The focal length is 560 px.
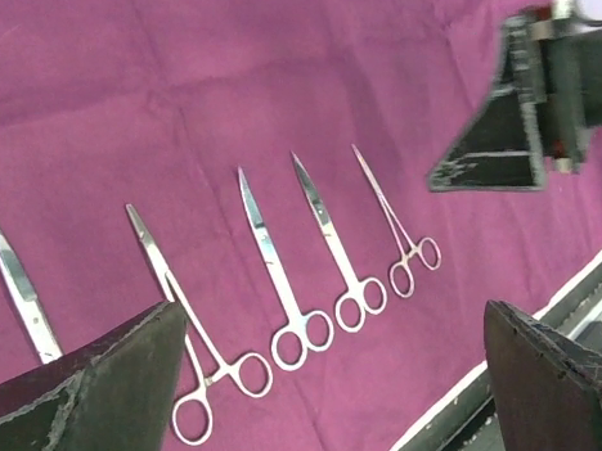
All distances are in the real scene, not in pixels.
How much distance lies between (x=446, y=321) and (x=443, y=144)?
6.24 inches

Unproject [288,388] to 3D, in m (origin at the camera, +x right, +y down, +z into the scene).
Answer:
(-0.007, 0.106, 0.359)

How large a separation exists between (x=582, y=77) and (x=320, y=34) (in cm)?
20.1

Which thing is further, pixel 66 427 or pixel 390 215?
pixel 390 215

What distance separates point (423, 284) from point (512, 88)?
18.7 centimetres

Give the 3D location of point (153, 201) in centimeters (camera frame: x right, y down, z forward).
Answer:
(-8.5, -1.4, 32.9)

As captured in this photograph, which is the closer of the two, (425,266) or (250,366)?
(250,366)

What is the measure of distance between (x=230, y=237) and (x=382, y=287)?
133 millimetres

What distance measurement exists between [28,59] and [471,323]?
382mm

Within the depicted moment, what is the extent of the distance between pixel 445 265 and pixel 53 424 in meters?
0.420

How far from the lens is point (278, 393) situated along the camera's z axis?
354 millimetres

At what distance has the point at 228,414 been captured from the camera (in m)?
0.332

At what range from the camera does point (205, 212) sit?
347 mm

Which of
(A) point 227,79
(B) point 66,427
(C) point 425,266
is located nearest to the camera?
(B) point 66,427

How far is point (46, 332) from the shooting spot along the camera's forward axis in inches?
11.09

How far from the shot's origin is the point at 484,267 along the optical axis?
50.2 centimetres

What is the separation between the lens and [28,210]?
0.949 feet

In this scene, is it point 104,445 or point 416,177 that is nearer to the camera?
point 104,445

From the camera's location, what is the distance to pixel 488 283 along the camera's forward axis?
0.502 meters

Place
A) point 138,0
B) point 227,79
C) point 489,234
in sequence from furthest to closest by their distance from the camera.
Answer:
point 489,234
point 227,79
point 138,0

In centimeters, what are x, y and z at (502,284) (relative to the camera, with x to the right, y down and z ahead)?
(19.1, 5.6, 51.4)

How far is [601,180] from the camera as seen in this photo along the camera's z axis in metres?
0.664

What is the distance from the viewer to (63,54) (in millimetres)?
313
